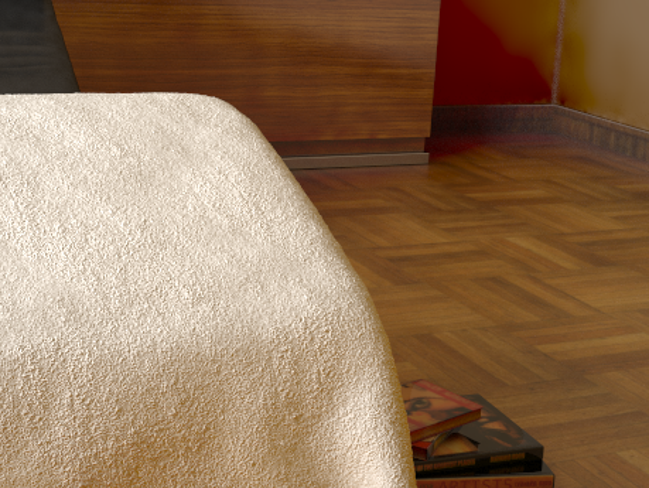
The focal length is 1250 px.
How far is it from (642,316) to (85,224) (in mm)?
1518

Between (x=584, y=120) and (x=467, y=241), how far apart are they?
152 cm

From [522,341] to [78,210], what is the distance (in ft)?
3.98

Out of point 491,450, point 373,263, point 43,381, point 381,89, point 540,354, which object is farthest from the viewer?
point 381,89

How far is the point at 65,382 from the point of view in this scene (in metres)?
1.17

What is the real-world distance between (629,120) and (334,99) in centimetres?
113

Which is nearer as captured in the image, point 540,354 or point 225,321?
point 225,321

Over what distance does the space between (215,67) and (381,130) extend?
1.87 ft

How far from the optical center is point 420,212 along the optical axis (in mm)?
3219

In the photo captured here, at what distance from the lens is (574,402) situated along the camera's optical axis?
2.09 meters

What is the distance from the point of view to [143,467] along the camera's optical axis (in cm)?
119

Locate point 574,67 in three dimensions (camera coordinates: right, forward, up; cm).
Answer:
(88, 436, 62)

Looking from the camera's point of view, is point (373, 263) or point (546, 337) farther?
point (373, 263)

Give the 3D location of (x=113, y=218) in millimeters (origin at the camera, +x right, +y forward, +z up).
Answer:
(-223, 1335, 27)

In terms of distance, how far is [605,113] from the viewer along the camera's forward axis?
167 inches

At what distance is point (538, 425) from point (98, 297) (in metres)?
0.96

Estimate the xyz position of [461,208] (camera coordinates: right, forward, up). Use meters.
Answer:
(0.36, 3.29, 0.09)

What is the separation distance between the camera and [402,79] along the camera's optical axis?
3666mm

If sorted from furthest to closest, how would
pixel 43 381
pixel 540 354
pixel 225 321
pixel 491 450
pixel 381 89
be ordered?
pixel 381 89 > pixel 540 354 > pixel 491 450 > pixel 225 321 > pixel 43 381

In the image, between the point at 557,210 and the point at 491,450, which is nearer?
the point at 491,450

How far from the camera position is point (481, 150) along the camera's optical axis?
4059 millimetres

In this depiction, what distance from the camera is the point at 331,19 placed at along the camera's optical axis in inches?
138

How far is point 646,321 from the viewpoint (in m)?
2.51
